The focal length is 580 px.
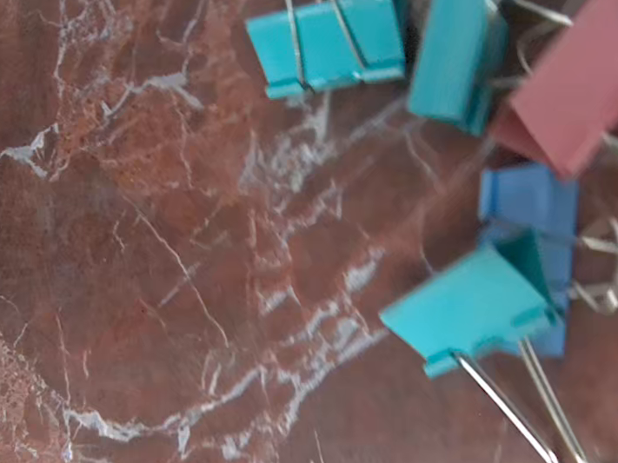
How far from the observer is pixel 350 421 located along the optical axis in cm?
20.4

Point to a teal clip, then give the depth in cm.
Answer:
(473, 307), 16.2 cm

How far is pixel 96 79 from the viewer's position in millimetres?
266

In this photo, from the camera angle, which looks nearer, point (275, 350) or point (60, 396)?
point (275, 350)

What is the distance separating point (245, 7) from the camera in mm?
236

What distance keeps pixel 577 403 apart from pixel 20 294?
0.245 metres

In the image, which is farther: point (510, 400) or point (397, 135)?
point (397, 135)

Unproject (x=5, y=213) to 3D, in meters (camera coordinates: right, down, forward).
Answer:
(-0.145, -0.006, 0.287)

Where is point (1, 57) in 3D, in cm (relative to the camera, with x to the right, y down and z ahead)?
(-14.5, -7.3, 29.3)

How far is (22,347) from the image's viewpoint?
0.277 meters

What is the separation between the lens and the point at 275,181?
22.5 cm

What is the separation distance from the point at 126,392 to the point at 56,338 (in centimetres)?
4.6

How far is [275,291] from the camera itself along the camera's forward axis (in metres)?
0.221

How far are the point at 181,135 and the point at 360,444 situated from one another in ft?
0.439

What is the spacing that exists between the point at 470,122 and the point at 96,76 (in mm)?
165

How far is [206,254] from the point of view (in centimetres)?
23.6

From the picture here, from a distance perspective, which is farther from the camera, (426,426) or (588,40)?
(426,426)

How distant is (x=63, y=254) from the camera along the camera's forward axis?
26.9cm
